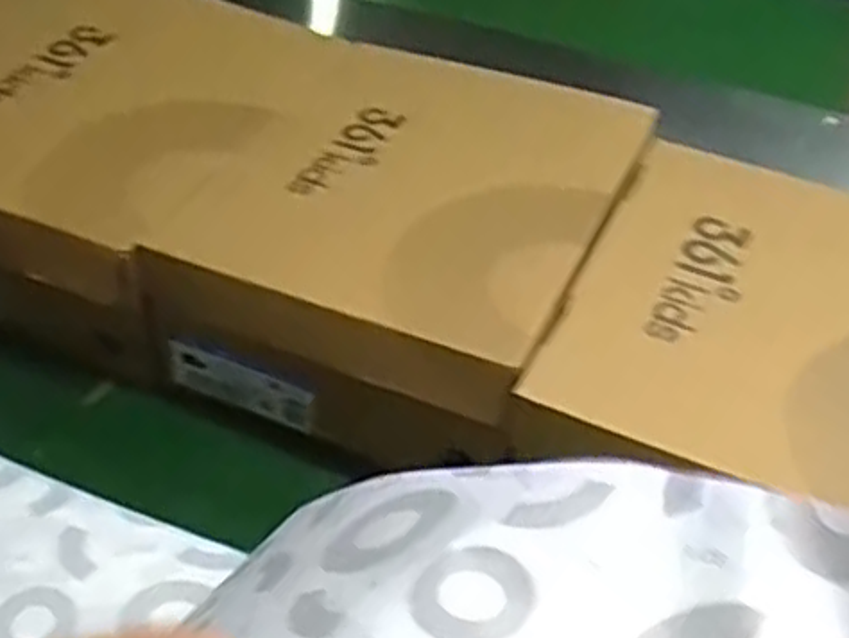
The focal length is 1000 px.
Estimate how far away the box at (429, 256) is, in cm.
69.5
